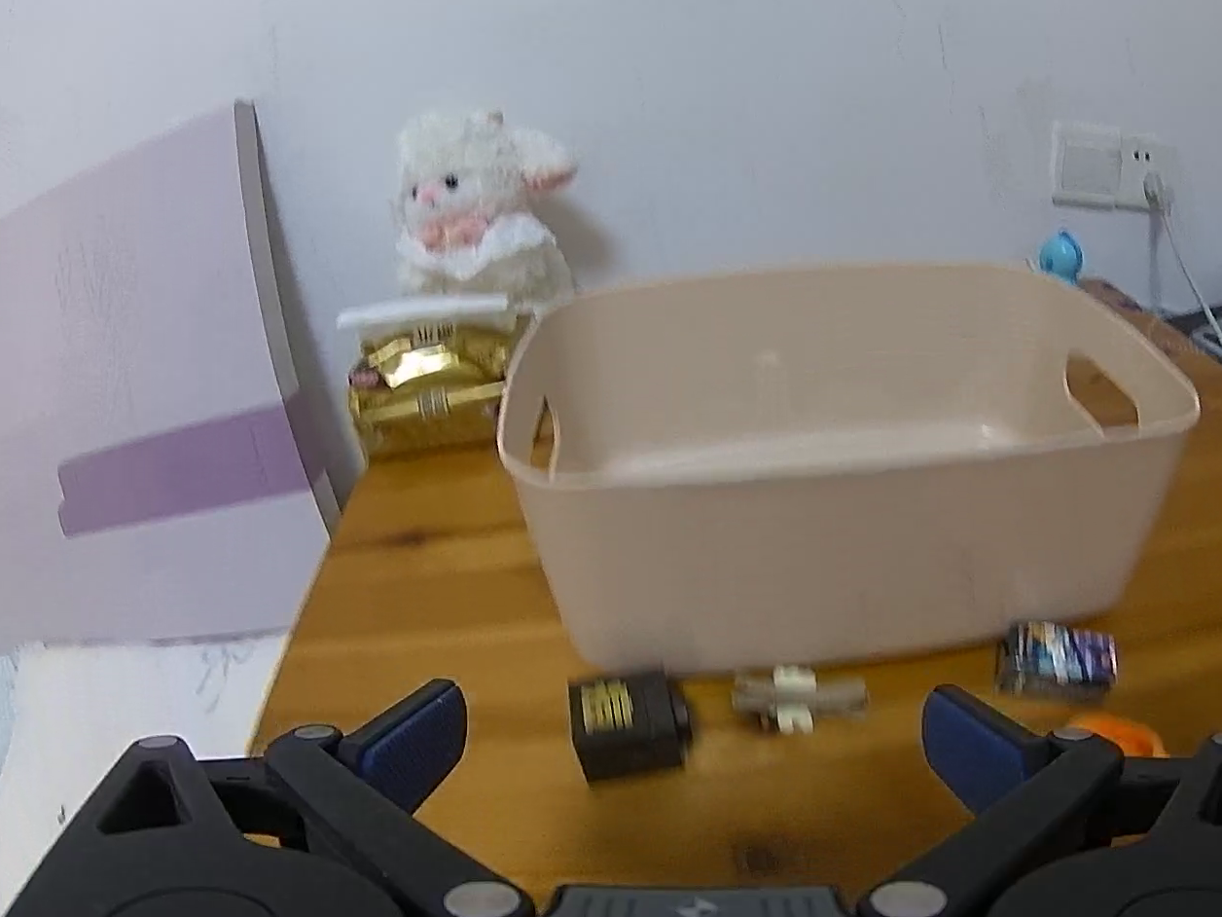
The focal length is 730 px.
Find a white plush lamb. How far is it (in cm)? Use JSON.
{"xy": [471, 172], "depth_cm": 50.5}
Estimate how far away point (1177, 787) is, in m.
0.07
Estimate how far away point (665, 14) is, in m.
0.53
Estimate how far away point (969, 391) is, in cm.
44.2
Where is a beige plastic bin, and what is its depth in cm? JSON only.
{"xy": [746, 414], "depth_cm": 44.4}
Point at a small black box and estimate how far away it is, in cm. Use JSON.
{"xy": [628, 721], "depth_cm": 26.5}
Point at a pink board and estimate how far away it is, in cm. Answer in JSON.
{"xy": [120, 475], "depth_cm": 59.7}
